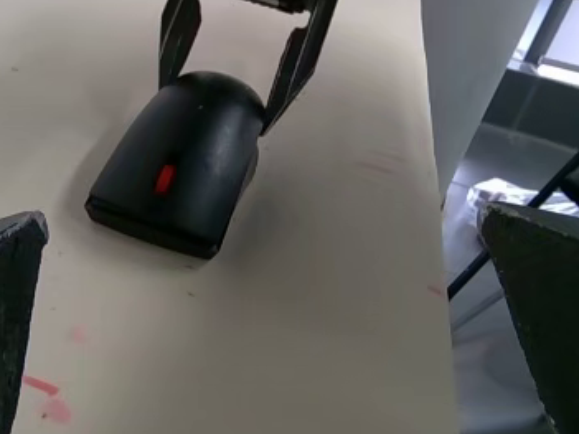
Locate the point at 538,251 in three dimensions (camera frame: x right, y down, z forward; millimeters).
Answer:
(34, 5, 94)

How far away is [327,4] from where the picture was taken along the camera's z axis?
30.9cm

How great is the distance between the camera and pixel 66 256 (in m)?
0.230

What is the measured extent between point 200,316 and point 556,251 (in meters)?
0.155

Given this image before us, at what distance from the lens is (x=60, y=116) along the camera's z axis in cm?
30.4

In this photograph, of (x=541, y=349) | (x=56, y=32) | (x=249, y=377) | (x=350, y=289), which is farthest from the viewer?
(x=56, y=32)

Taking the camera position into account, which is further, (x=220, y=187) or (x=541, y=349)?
(x=220, y=187)

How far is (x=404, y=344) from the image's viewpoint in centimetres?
24.8

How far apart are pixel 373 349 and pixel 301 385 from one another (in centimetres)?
3.6

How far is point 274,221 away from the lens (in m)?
0.286

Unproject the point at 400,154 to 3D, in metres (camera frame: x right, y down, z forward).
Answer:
(0.062, -0.036, 0.377)

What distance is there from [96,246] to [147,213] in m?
0.023

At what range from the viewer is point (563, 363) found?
0.088 m

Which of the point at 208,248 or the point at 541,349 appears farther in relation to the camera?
the point at 208,248

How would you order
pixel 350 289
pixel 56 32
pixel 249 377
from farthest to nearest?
pixel 56 32 > pixel 350 289 > pixel 249 377

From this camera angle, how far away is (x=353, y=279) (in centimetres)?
26.9

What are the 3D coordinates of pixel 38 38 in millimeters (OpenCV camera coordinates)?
(-150, -106, 366)

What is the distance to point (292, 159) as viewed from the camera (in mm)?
335

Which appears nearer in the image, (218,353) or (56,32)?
(218,353)

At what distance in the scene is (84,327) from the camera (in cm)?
20.7

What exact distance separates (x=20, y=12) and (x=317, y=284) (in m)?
0.275

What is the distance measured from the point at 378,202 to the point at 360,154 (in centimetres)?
4.6

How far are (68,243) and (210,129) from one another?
8.0 cm
